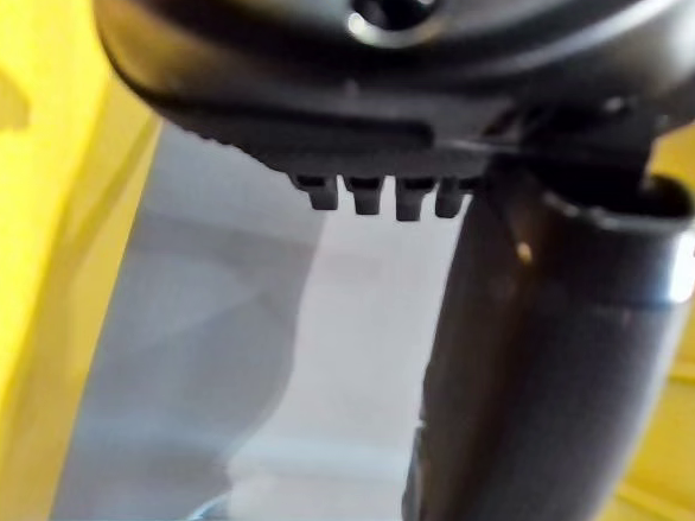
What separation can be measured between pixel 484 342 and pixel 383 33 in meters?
0.042

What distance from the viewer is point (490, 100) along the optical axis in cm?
4.1

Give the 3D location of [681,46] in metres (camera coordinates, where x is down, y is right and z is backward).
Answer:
(-0.025, 0.039, -0.040)

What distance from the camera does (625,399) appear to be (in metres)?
0.043

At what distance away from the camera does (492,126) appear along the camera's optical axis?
45mm

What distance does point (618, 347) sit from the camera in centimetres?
4.0

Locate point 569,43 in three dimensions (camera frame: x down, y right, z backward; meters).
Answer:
(-0.023, 0.024, -0.038)

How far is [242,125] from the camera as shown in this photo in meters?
0.050

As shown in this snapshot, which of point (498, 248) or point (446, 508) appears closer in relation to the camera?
point (498, 248)

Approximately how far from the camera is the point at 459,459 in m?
0.064

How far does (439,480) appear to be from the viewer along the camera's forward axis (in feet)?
0.233

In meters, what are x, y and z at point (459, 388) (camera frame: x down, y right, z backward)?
(0.023, 0.020, -0.061)

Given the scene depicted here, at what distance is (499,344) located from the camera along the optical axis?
0.157 ft

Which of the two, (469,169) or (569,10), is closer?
(569,10)

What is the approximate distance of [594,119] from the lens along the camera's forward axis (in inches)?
1.82

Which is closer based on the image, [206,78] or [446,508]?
[206,78]

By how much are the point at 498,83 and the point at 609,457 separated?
0.180ft

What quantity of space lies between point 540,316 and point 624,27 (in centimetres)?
3.3

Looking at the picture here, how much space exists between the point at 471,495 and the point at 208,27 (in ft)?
0.265

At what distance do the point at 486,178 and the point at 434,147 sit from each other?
0.038 ft

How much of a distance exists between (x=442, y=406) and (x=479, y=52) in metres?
0.058
